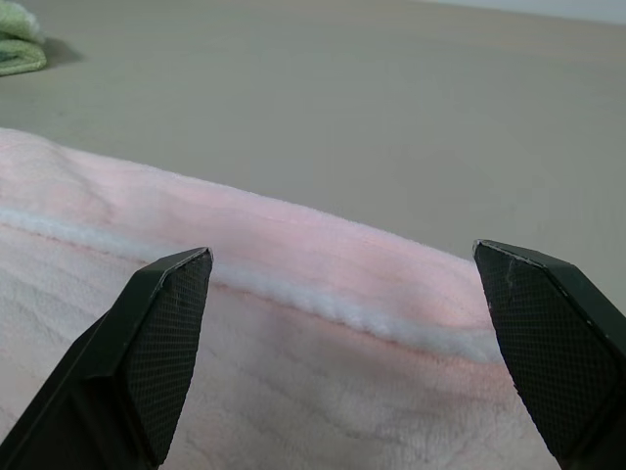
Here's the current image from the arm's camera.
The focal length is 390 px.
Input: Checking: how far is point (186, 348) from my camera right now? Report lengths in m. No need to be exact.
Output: Point (186, 348) sits about 0.08m away.
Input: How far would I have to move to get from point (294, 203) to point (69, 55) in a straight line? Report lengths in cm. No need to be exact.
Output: Around 37cm, point to point.
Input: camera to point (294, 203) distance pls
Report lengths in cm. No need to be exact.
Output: 21cm or so.
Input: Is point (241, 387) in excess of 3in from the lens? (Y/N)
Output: Y
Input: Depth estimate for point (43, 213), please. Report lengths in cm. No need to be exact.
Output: Around 19cm.
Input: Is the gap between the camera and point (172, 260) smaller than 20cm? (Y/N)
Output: Y
